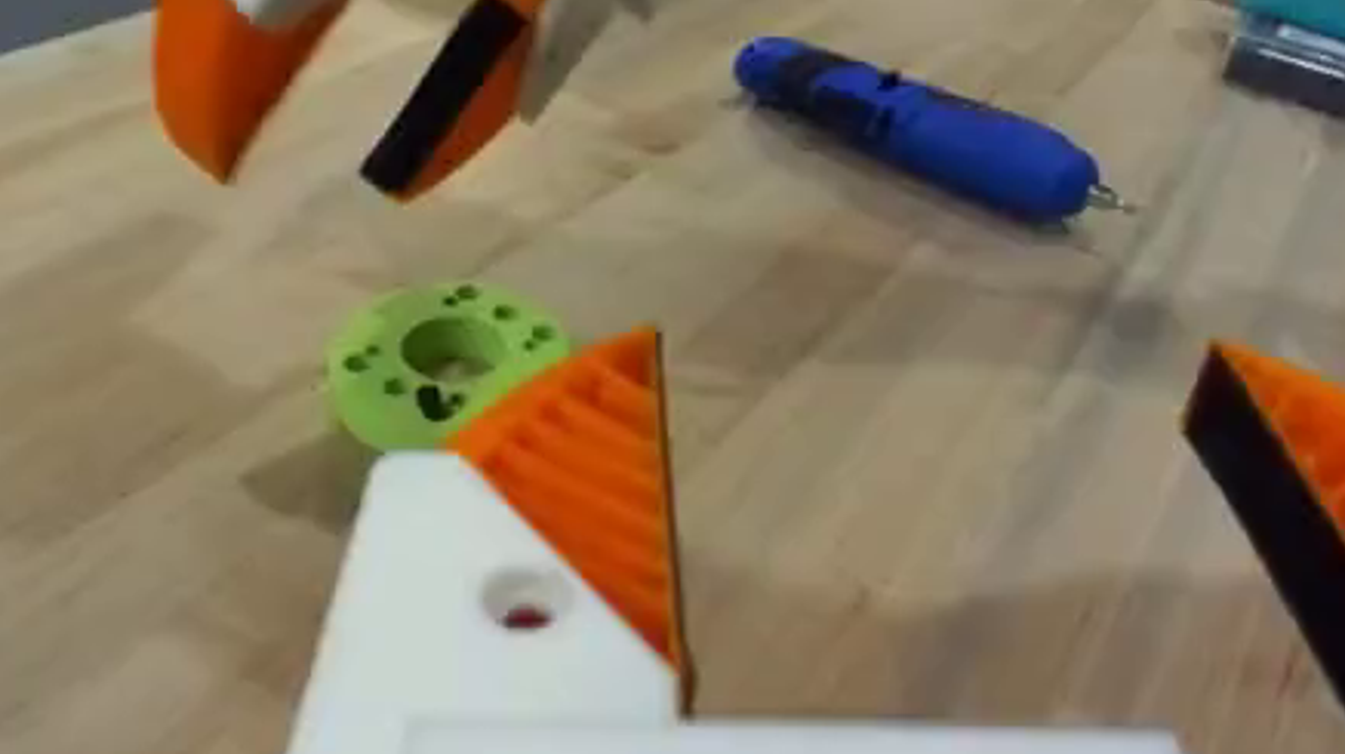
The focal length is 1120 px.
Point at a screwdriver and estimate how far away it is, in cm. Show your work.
Position in the image: (964, 146)
Edge pixels: (739, 55), (1130, 211)
Size in the image = √((1130 - 739)² + (211 - 55)²) = 421 px
Actual size ≈ 22.7 cm
Distance from the camera = focal length · actual size / size in the image = 1120 · 22.7 / 421 = 60.4 cm
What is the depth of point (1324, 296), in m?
0.549
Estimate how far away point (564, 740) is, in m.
0.098
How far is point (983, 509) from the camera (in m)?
0.405
